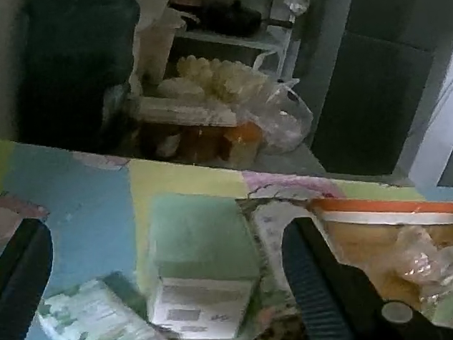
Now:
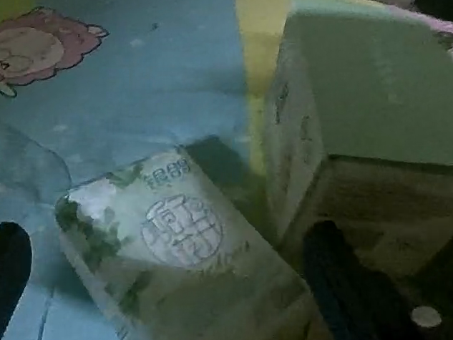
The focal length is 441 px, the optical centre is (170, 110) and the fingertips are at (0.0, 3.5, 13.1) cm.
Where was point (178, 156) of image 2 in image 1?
[97, 282]
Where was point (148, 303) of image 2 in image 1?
out of view
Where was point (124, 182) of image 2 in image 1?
[71, 295]
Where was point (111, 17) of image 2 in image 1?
[51, 200]
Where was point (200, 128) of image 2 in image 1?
[109, 267]
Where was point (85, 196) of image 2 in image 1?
[52, 302]
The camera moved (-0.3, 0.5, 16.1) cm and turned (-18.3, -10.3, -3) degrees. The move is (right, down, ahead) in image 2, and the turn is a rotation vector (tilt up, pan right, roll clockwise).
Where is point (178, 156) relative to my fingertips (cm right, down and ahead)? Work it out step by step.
Match in image 1: (97, 282)
Lens distortion: too large to triangulate
Depth by eye ~ 15.4 cm
Right of the camera = (x - centre x) * depth / focal length = (178 - 170) * 15.4 / 441 = 0.3 cm
Down from the camera = (y - centre y) * depth / focal length = (156 - 110) * 15.4 / 441 = 1.6 cm
From the fingertips = (right, down, depth) - fingertips = (0.3, 1.6, 15.4) - (0.0, 3.5, 13.1) = (0.3, -1.9, 2.3) cm
Between the fingers? no
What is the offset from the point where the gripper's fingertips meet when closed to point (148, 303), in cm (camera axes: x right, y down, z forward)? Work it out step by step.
Match in image 1: out of view, so can't triangulate
Depth by eye ~ 11.3 cm
Right of the camera ~ -0.6 cm
Down from the camera ~ 5.3 cm
From the fingertips = (right, down, depth) - fingertips = (-0.6, 5.3, 11.3) - (0.0, 3.5, 13.1) = (-0.6, 1.8, -1.8) cm
Between the fingers? maybe
